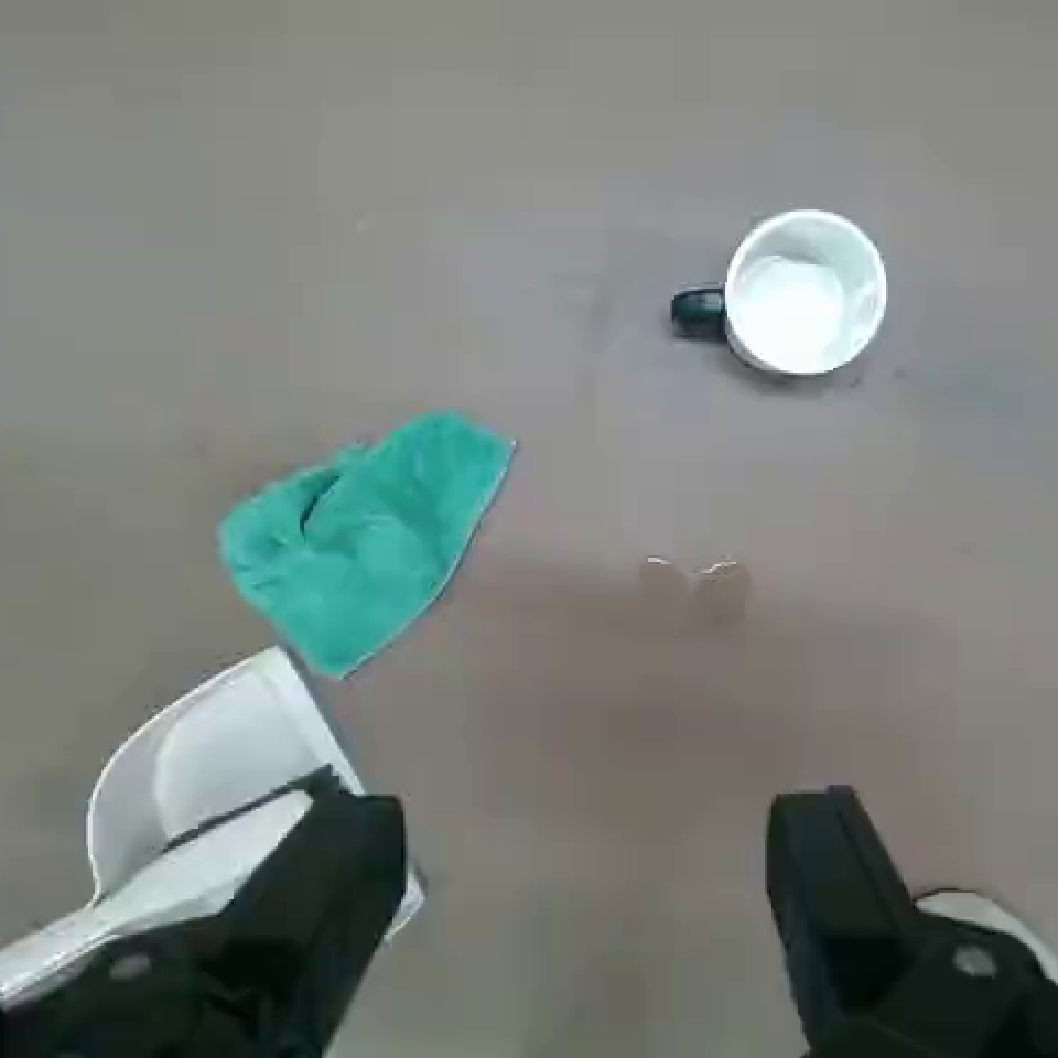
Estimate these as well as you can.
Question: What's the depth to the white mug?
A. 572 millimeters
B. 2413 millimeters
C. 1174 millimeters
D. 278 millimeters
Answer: A. 572 millimeters

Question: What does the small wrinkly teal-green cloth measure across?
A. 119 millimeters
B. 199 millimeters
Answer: A. 119 millimeters

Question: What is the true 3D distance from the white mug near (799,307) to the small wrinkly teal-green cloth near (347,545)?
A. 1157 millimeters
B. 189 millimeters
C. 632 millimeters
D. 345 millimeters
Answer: D. 345 millimeters

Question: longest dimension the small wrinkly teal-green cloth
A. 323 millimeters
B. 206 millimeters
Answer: B. 206 millimeters

